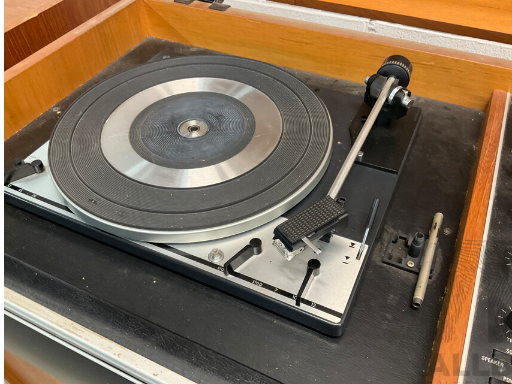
sensor-to-cylindrical metal rod seen at [360, 140] distance (cm) = 48.8
the point at [221, 159] range from camera (cm) = 49.8
est. distance the turntable seen at [228, 175] to the point at [27, 197] (cm) = 18.6
camera range to the turntable (cm) = 48.3
direct distance the black plastic bracket seen at [403, 255]–the turntable platter seen at [191, 149] (cm) = 21.6
depth reading for the black plastic bracket seen at [403, 255] (cm) = 45.4
